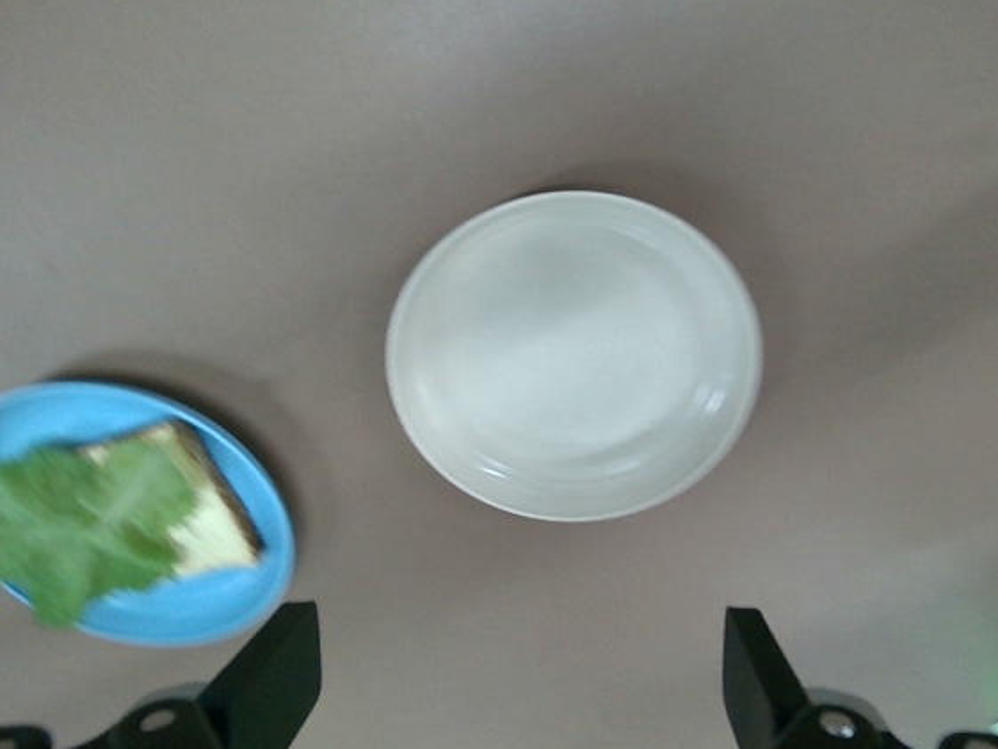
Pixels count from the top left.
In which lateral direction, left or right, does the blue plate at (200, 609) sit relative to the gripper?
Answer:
Going by the photo, left.
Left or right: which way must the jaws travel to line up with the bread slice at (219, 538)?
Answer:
For the bread slice at (219, 538), it's left.
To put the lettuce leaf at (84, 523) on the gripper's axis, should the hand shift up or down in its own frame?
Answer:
Shift down.
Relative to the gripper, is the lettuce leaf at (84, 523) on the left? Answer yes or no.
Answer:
yes
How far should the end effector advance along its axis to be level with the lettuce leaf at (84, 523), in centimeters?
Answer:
The lettuce leaf at (84, 523) is 23.5 centimeters ahead.
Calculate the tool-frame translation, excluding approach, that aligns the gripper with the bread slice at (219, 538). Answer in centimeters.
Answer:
Move 20.7 centimeters left and 7.4 centimeters down.
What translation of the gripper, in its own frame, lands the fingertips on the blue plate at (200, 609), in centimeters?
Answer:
It's 23.8 centimeters left, 13.4 centimeters down and 28.4 centimeters forward.
